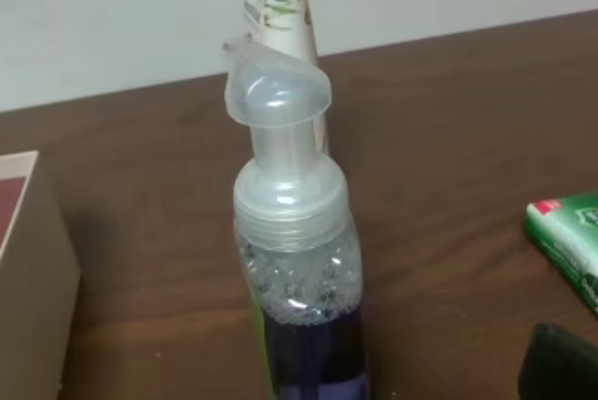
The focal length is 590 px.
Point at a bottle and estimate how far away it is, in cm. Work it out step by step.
Pixel: (292, 210)
Edge pixels: (242, 262), (357, 241)
Apparent span = √((357 - 242)² + (262 - 241)²) = 117 px
Real span ≈ 4.1 cm
Depth = focal length · real span / apparent span = 590 · 4.1 / 117 = 20.7 cm
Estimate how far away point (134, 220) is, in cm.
42.4
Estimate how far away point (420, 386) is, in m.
0.278
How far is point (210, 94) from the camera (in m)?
0.580
